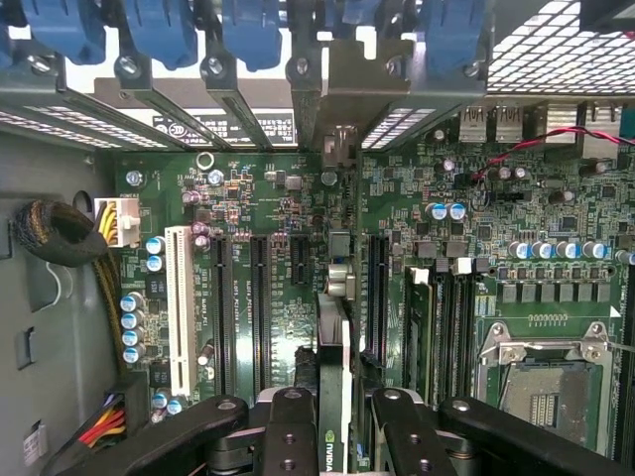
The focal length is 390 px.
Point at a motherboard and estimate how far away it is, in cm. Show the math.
Position in the image: (488, 293)
Edge pixels: (122, 279), (626, 302)
Span in pixels = √((626 − 122)² + (302 − 279)²) = 505 px
Physical span ≈ 27.4 cm
Depth = focal length × physical span ÷ span in pixels = 390 × 27.4 ÷ 505 = 21.2 cm
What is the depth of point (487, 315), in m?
0.211
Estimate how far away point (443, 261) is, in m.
0.191
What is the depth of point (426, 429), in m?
0.087
